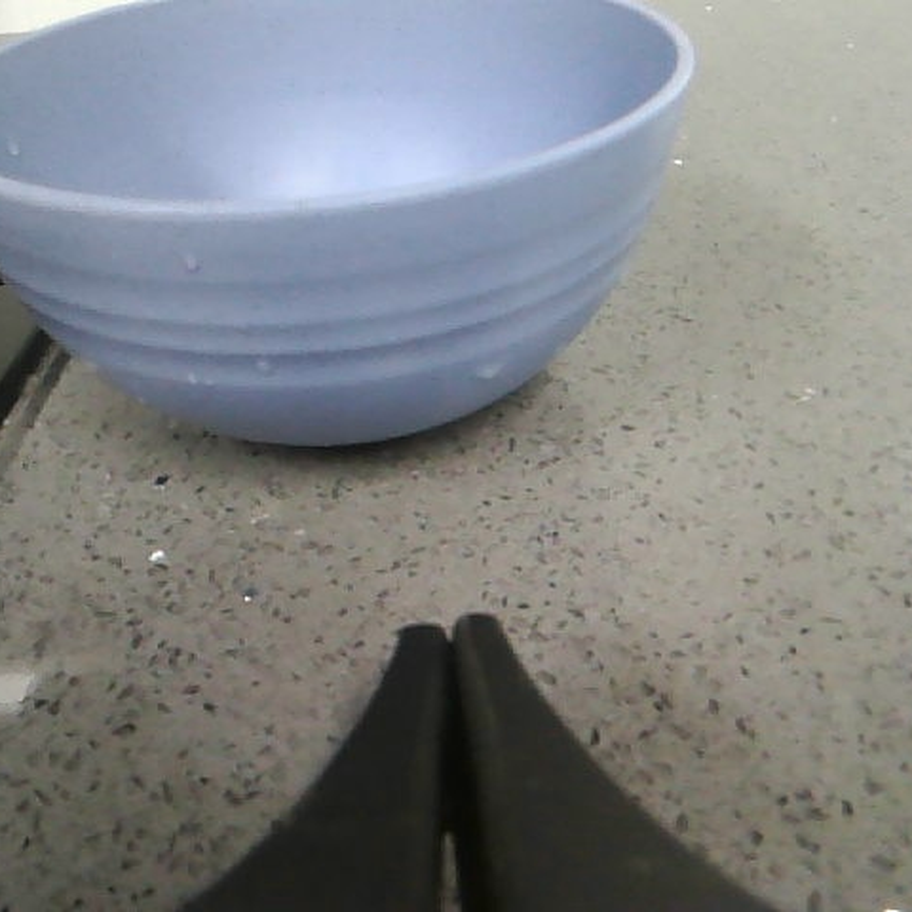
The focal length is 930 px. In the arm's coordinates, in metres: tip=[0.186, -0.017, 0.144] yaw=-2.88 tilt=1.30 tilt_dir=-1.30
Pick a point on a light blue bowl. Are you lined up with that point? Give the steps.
Light blue bowl: at (316, 211)
Spot straight below the gripper: (471, 826)
Error right in the image ≈ -0.015 m
Error up in the image ≈ 0.047 m
Image right, in the arm's axes = (cos(yaw), sin(yaw)) = (cos(-2.88), sin(-2.88)) = (-0.966, -0.259)
Image up, in the arm's axes = (-sin(yaw), cos(yaw)) = (0.259, -0.966)
Move = error right × image right + error up × image up = -0.015 × (-0.966, -0.259) + 0.047 × (0.259, -0.966) = (0.027, -0.042) m
New position = tip + move = (0.186, -0.017) + (0.027, -0.042) = (0.213, -0.059) m
Distance to move = √(0.027² + (-0.042)²) = 0.050 m
Lined up (within 0.02 m)? 0.050 ≥ 0.02, so no
